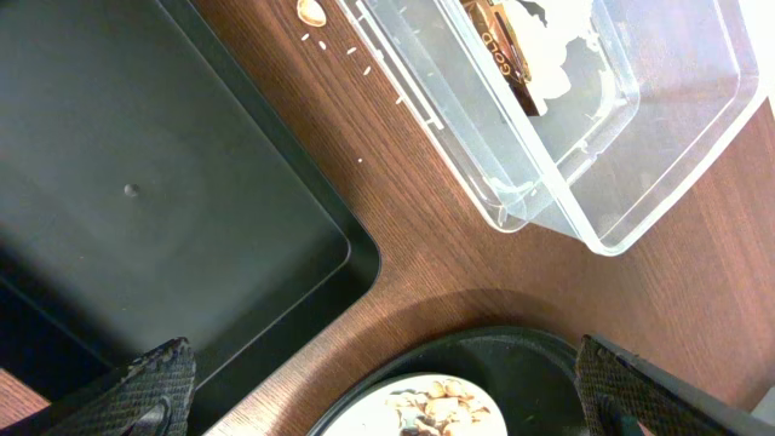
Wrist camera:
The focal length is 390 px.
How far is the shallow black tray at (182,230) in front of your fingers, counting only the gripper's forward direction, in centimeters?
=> 14.8 cm
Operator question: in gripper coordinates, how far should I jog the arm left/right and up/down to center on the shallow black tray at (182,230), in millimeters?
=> left 130 mm / down 43 mm
